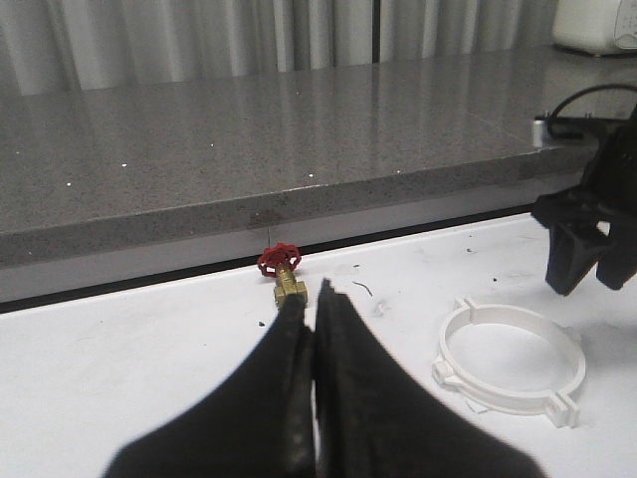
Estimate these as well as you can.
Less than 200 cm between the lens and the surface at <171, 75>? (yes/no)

Yes.

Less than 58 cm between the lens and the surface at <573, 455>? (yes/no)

Yes.

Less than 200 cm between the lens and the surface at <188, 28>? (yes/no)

Yes.

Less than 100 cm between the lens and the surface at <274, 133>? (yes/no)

Yes.

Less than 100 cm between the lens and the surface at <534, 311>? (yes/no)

Yes.

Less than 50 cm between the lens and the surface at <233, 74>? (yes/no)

No.

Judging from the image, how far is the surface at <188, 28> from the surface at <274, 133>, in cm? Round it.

49

